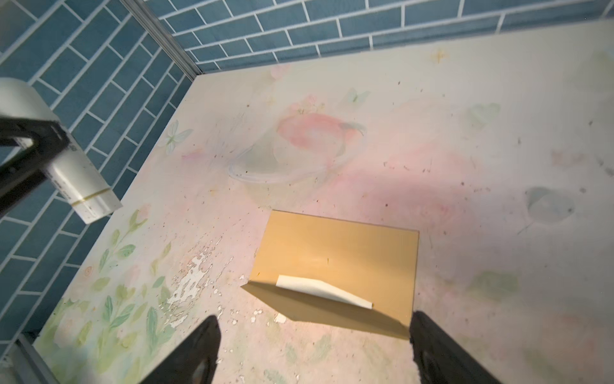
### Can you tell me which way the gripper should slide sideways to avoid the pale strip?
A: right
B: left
B: left

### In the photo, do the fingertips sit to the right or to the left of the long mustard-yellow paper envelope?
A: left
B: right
A: left

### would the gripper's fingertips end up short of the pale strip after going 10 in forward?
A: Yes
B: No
B: No

